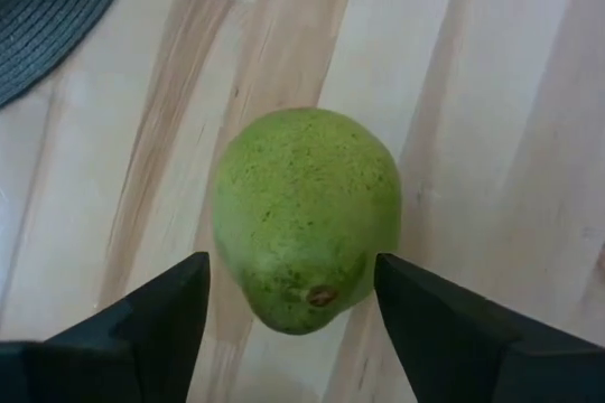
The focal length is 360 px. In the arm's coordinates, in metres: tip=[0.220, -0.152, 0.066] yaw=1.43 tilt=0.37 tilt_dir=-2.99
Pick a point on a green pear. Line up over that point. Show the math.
Green pear: at (306, 218)
Where the gripper would land: (294, 268)
Offset right in the picture ≈ 0.004 m
Offset up in the picture ≈ 0.016 m
Picture right, in the arm's axes = (cos(yaw), sin(yaw)) = (cos(1.43), sin(1.43)) = (0.140, 0.990)
Picture up, in the arm's axes = (-sin(yaw), cos(yaw)) = (-0.990, 0.140)
Move = offset right · picture right + offset up · picture up = 0.004 · (0.140, 0.990) + 0.016 · (-0.990, 0.140) = (-0.015, 0.006) m
Goal = tip + move = (0.220, -0.152) + (-0.015, 0.006) = (0.205, -0.146) m
Distance to move = √((-0.015)² + 0.006²) = 0.016 m
Already lined up (within 0.02 m)? 0.016 < 0.02, so yes
